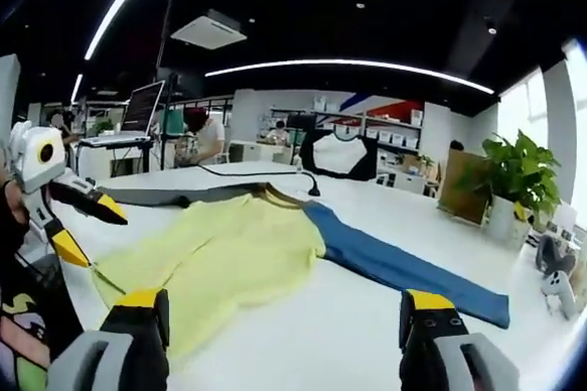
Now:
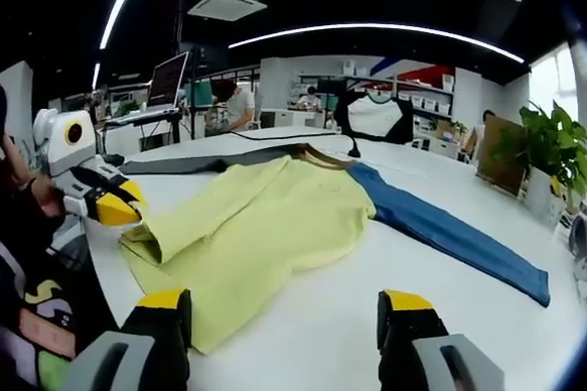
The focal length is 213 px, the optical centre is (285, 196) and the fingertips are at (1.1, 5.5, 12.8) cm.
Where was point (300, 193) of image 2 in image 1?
[257, 232]
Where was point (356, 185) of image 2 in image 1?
[311, 225]
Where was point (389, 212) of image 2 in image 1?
[338, 251]
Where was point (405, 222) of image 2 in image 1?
[353, 261]
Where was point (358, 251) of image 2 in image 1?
[306, 289]
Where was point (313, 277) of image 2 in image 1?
[260, 313]
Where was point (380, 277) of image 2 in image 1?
[328, 314]
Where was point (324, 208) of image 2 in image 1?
[278, 246]
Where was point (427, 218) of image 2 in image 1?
[377, 255]
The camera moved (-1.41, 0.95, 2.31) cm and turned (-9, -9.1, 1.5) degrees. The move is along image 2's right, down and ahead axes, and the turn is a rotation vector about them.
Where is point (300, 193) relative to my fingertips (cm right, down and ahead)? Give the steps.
Match in image 1: (257, 232)
Lens distortion: small
Corrected for the turn = (257, 232) rotated by (9, 9.1, -1.5) degrees = (292, 198)
Shift in x = 292 - 300 = -8 px, too small to triangulate
Estimated depth ≈ 30.3 cm
Right of the camera = (x - centre x) * depth / focal length = (300 - 285) * 30.3 / 213 = 2.1 cm
Down from the camera = (y - centre y) * depth / focal length = (193 - 196) * 30.3 / 213 = -0.4 cm
Offset = (right, down, depth) - fingertips = (2.1, -0.4, 30.3) - (1.1, 5.5, 12.8) = (1.0, -5.9, 17.5) cm
Is that point where the fingertips would close? no
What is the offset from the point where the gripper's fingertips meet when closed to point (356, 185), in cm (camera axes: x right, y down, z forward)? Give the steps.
Match in image 1: (311, 225)
Lens distortion: too large to triangulate
Estimated depth ≈ 35.0 cm
Right of the camera ≈ 12.3 cm
Down from the camera ≈ -1.8 cm
Offset = (right, down, depth) - fingertips = (12.3, -1.8, 35.0) - (1.1, 5.5, 12.8) = (11.2, -7.3, 22.2) cm
Is that point where the fingertips would close? no
